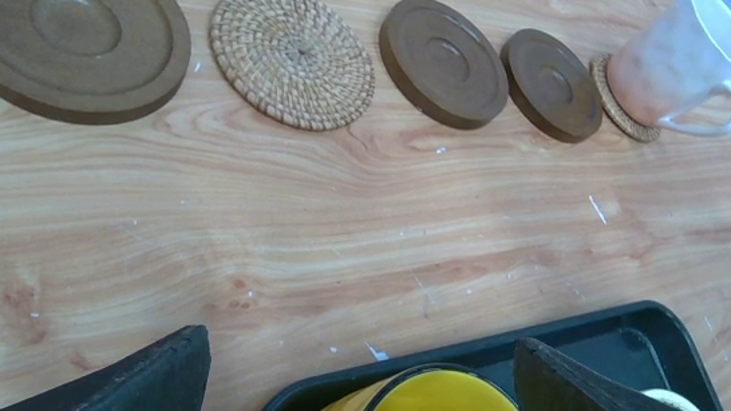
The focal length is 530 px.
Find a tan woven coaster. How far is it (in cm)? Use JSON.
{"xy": [283, 47], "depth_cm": 31.8}
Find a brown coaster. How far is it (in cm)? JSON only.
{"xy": [441, 60], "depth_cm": 38.3}
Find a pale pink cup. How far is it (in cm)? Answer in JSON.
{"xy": [694, 52], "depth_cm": 42.4}
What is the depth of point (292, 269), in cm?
27.5
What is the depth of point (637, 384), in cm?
37.2
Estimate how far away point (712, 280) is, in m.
0.47
